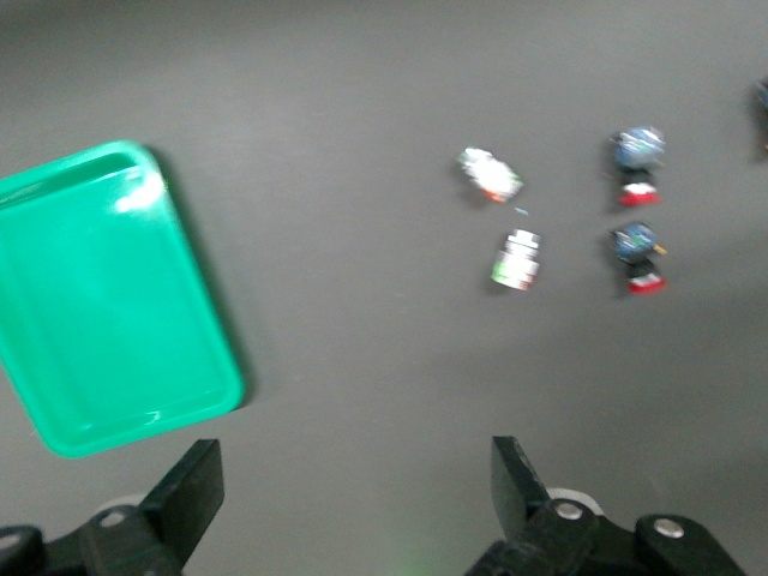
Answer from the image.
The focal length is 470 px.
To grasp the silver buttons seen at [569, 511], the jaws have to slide right.
